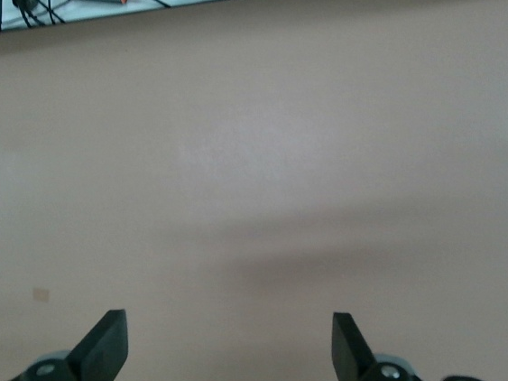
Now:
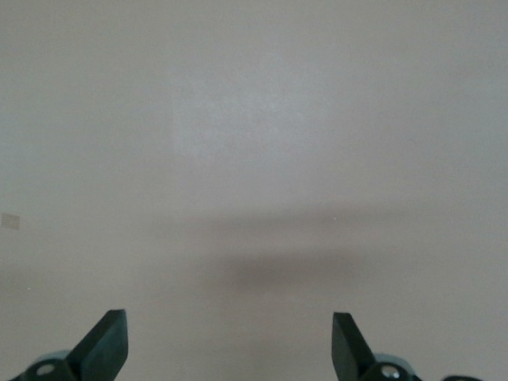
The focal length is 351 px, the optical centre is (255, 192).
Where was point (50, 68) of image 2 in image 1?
[74, 154]
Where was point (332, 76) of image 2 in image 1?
[332, 143]
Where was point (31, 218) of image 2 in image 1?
[61, 291]
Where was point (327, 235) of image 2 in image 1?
[339, 292]
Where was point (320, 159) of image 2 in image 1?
[327, 221]
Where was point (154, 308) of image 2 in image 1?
[179, 371]
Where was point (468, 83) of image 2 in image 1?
[462, 141]
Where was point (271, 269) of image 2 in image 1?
[287, 328]
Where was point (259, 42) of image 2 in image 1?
[261, 118]
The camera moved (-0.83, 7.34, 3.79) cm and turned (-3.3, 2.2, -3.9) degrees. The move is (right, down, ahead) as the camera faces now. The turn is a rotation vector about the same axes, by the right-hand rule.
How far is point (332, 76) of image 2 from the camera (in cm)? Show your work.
In image 1: (332, 143)
Lens distortion: small
Corrected for the turn = (332, 143) rotated by (3.3, -2.2, 3.9) degrees = (322, 128)
Shift in y = 128 - 76 = 52 px
Pixels from centre = 128 - 192 = -64 px
Depth = (focal length × move down - pixels from centre × move ahead) / shift = (351 × 7.34 - (-64) × 3.79) / 52 = (2576.34 - (-242.56)) / 52 = 2818.9 / 52 = 54.2 cm
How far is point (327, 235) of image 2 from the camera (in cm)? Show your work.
In image 1: (339, 292)
Lens distortion: small
Corrected for the turn = (339, 292) rotated by (3.3, -2.2, 3.9) degrees = (318, 275)
Shift in y = 275 - 235 = 40 px
Pixels from centre = 275 - 192 = 83 px
Depth = (focal length × move down - pixels from centre × move ahead) / shift = (351 × 7.34 - 83 × 3.79) / 40 = (2576.34 - 314.57) / 40 = 2261.77 / 40 = 56.5 cm
